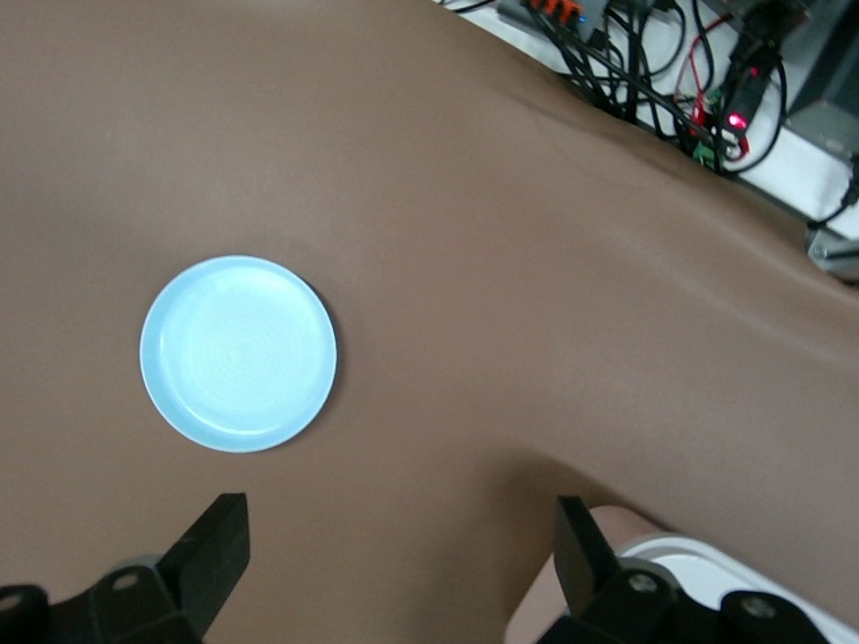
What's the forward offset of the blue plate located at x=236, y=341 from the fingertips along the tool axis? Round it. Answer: 34 centimetres.
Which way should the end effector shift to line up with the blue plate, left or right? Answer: Left.
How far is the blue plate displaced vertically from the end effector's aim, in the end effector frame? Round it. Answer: Up: 2 centimetres.
